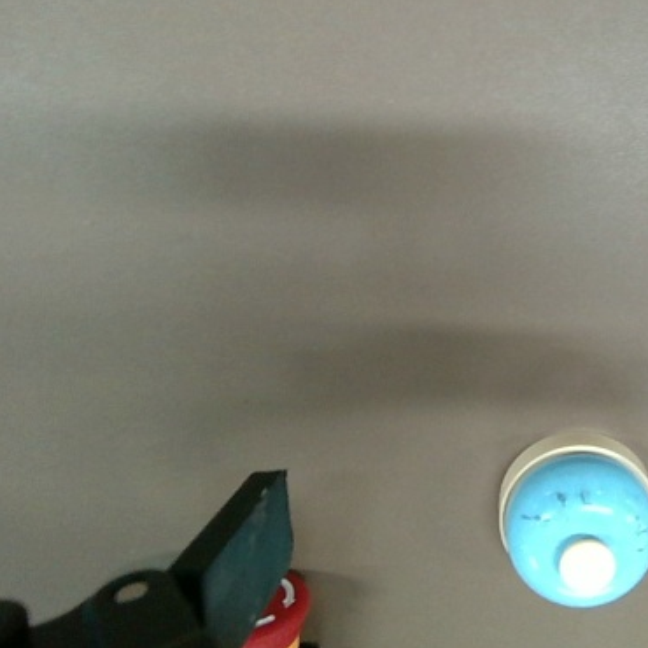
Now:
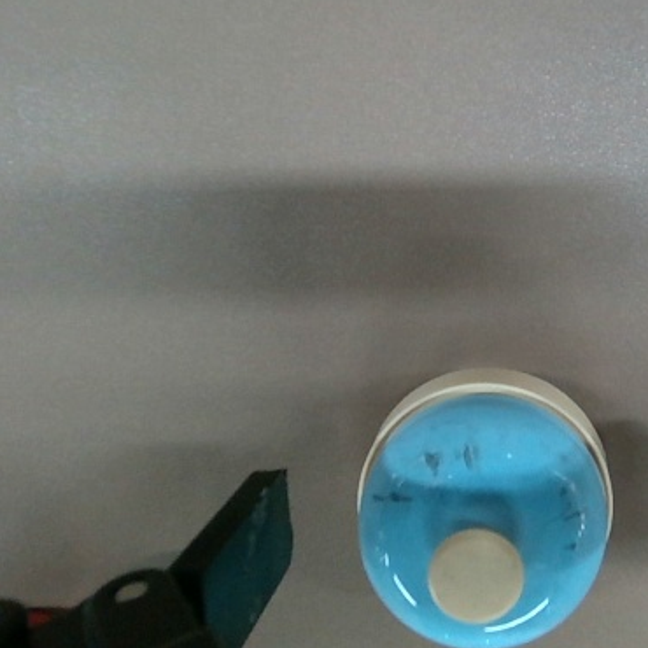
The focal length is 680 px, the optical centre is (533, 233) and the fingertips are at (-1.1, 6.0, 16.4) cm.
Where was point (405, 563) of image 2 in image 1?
[542, 556]
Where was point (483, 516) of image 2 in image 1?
[591, 530]
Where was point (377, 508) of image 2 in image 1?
[525, 523]
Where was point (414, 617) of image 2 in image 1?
[546, 587]
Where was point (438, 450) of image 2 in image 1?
[564, 491]
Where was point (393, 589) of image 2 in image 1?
[534, 571]
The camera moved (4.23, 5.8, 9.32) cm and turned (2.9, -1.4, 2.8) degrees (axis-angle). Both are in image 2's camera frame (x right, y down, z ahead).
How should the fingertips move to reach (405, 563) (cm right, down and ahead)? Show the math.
Same point in image 1: (542, 556)
Lens distortion: small
With the camera's turn undone = (542, 556) rotated by (-2.9, 1.4, -2.8) degrees = (576, 598)
Parallax in x = 576 - 405 = 171 px
Pixels from centre = 576 - 533 = 43 px
Depth = (focal length × move right - pixels from centre × move ahead) / parallax = (680 × 4.23 - 43 × 9.32) / 171 = (2876.4 - 400.76) / 171 = 2475.64 / 171 = 14.5 cm
Right of the camera = (x - centre x) × depth / focal length = (405 - 533) × 14.5 / 680 = -2.7 cm
Down from the camera = (y - centre y) × depth / focal length = (563 - 233) × 14.5 / 680 = 7.0 cm
Offset = (right, down, depth) - fingertips = (-2.7, 7.0, 14.5) - (-1.1, 6.0, 16.4) = (-1.6, 1.0, -1.9) cm
Is that point where the fingertips would close? yes
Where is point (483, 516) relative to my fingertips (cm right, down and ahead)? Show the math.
Same point in image 1: (591, 530)
Lens distortion: small
With the camera's turn undone = (591, 530) rotated by (-2.9, 1.4, -2.8) degrees = (625, 569)
Parallax in x = 625 - 483 = 142 px
Pixels from centre = 625 - 533 = 92 px
Depth = (focal length × move right - pixels from centre × move ahead) / parallax = (680 × 4.23 - 92 × 9.32) / 142 = (2876.4 - 857.44) / 142 = 2018.96 / 142 = 14.2 cm
Right of the camera = (x - centre x) × depth / focal length = (483 - 533) × 14.2 / 680 = -1.0 cm
Down from the camera = (y - centre y) × depth / focal length = (516 - 233) × 14.2 / 680 = 5.9 cm
Offset = (right, down, depth) - fingertips = (-1.0, 5.9, 14.2) - (-1.1, 6.0, 16.4) = (0.1, -0.1, -2.2) cm
Is that point where the fingertips would close? yes
